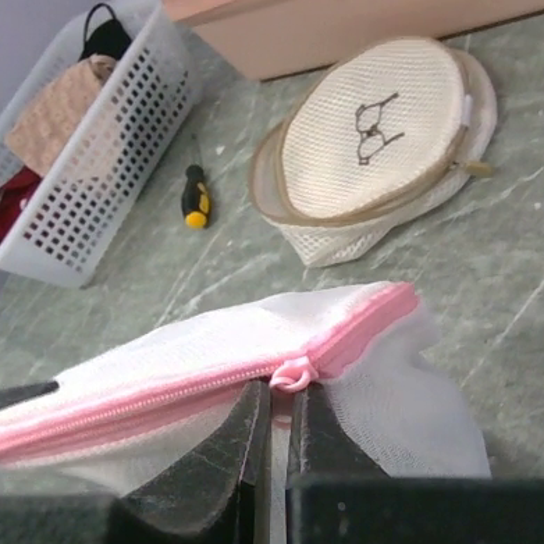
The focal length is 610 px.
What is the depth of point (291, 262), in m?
0.463
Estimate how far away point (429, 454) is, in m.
0.158
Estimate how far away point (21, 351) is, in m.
0.655
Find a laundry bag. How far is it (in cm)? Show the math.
Position in the image: (370, 155)
Opposite edges: (263, 215), (485, 72)
Size in the image = √((485 − 263)² + (215 − 72)²) = 264 px
Real size ≈ 18.3 cm
Distance = focal length × real size / size in the image = 610 × 18.3 / 264 = 42.3 cm
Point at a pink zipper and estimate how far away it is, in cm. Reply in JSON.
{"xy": [113, 419], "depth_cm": 15.8}
